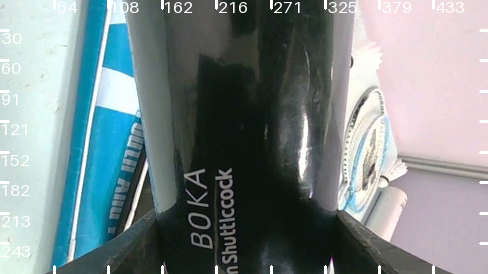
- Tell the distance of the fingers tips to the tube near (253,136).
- 6.0 centimeters.
